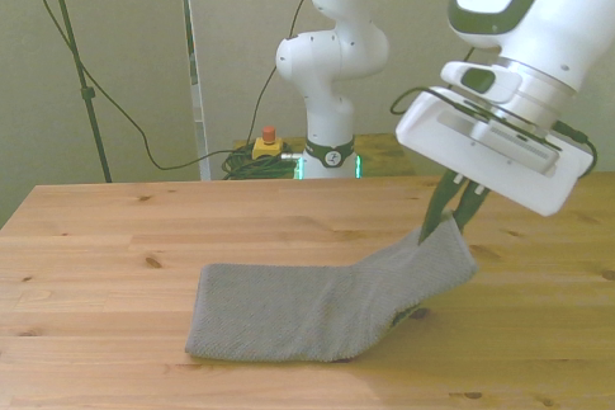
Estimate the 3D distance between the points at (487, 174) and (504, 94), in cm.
9.0
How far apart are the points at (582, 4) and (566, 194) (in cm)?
19.3
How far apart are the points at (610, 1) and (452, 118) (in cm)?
16.7
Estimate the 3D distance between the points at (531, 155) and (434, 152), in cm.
10.1
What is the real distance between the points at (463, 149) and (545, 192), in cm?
10.2
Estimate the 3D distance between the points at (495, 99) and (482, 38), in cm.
8.8
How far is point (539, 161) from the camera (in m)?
0.534
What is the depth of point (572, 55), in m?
0.476
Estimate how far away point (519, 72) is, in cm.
49.4
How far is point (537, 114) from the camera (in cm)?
49.5
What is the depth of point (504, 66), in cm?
50.8
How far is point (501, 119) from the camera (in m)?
0.517
